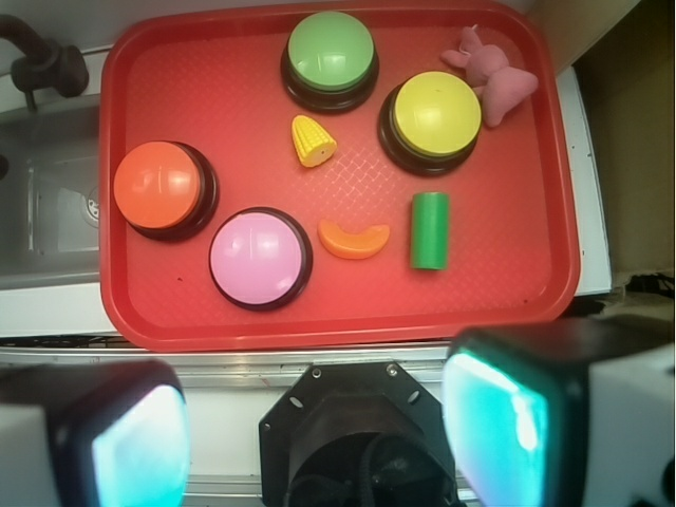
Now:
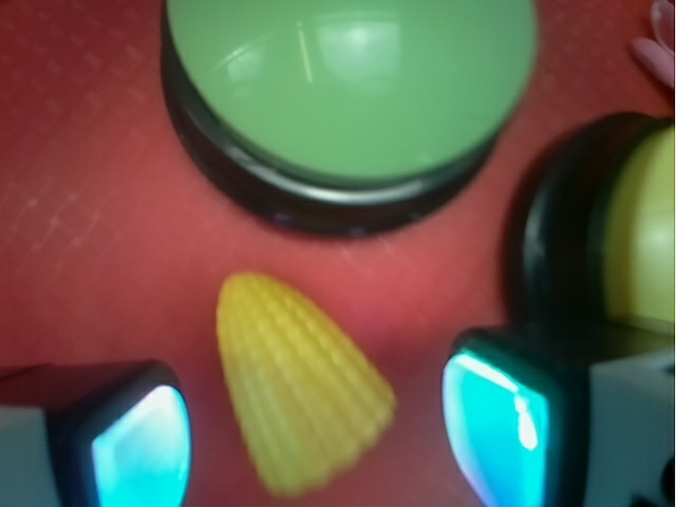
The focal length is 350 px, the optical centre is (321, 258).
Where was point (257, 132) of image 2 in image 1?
[306, 76]
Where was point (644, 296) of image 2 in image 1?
[399, 114]
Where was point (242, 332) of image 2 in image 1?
[299, 123]
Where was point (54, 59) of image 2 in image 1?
[245, 62]
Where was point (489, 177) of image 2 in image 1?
[375, 100]
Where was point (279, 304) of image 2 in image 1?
[308, 119]
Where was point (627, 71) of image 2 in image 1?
[435, 66]
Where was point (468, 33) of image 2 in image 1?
[354, 55]
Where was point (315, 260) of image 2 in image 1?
[319, 120]
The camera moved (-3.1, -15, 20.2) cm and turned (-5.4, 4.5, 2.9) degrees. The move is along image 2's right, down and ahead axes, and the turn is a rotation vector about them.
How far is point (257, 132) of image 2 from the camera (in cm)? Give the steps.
Same point in image 1: (306, 76)
Lens distortion: small
Corrected for the turn = (306, 76) rotated by (5.4, -4.5, -2.9) degrees = (266, 32)
Parallax in y = 32 - 132 = -100 px
Pixels from centre = 32 - 258 = -226 px
Depth = (focal length * move down - pixels from centre * move ahead) / parallax = (350 * (-15) - (-226) * 20.2) / (-100) = (-5250 - (-4565.2)) / (-100) = -684.8 / (-100) = 6.8 cm
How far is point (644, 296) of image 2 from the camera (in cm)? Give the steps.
Same point in image 1: (399, 114)
Lens distortion: too large to triangulate
Depth ≈ 6.4 cm
